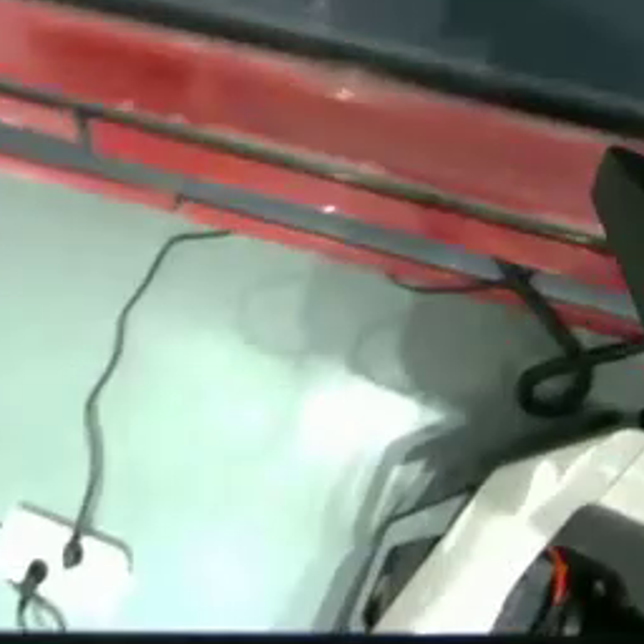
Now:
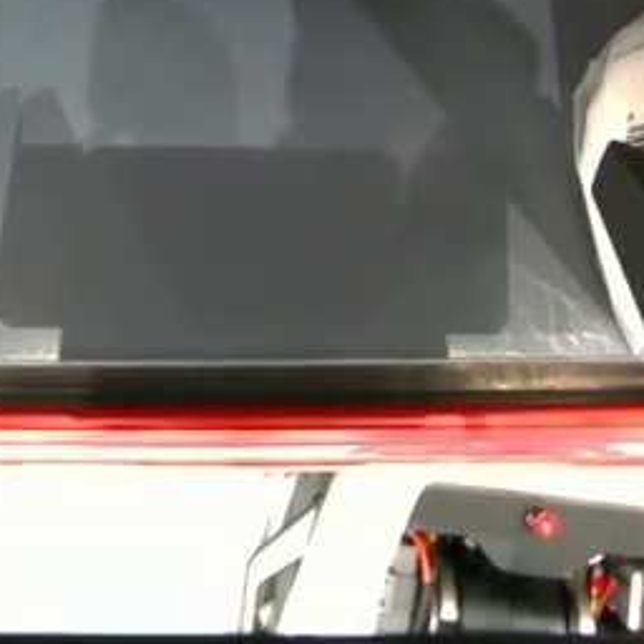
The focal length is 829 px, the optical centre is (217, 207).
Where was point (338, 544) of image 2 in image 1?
[484, 546]
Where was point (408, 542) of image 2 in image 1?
[546, 557]
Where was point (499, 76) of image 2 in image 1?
out of view
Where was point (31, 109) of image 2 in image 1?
out of view
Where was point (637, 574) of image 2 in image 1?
out of view
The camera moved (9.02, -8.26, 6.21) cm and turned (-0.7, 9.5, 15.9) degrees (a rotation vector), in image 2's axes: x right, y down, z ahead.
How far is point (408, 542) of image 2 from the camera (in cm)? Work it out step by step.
In image 1: (546, 557)
Lens distortion: small
Corrected for the turn = (546, 557) rotated by (0.7, -9.5, -15.9) degrees = (471, 447)
Shift in y = 447 − 542 = -95 px
Pixels from centre = 447 − 207 = 240 px
Depth = (focal length × move down − pixels from centre × move ahead) / shift = (829 × (-8.26) − 240 × 6.21) / (-95) = (-6847.54 − 1490.4) / (-95) = -8337.94 / (-95) = 87.8 cm
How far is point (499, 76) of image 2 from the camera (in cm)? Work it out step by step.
In image 1: out of view, so can't triangulate
Depth by eye ≈ 15.9 cm
